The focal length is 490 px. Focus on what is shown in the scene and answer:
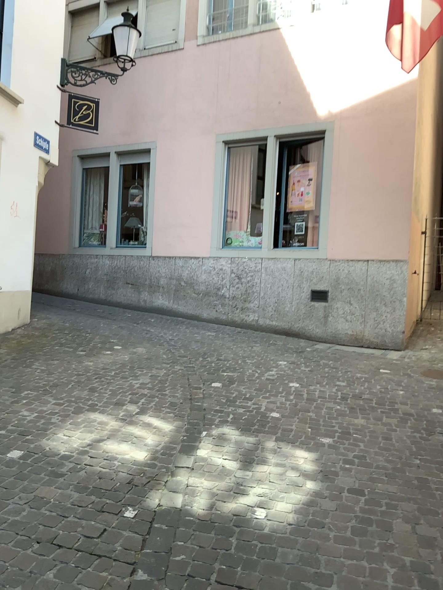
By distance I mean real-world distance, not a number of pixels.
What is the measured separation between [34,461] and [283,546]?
158cm

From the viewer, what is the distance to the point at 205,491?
269cm

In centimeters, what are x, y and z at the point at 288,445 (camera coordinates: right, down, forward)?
(45, 105, 337)

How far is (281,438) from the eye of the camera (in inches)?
137

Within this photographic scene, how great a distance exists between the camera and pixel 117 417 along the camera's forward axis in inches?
146

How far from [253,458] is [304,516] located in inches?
27.3

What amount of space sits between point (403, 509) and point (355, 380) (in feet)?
8.03

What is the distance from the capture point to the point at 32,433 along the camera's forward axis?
332 cm

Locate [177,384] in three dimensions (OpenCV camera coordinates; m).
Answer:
(-0.42, 0.86, 4.58)

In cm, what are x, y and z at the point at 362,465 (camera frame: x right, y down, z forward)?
(88, 109, 309)

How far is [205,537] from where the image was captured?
7.45 feet

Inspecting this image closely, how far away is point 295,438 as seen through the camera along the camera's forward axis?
3496mm

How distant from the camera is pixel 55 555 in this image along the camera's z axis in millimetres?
2082

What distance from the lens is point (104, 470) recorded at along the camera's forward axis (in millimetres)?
2863

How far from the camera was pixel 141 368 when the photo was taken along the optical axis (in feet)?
16.4

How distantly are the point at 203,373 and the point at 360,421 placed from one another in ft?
5.64
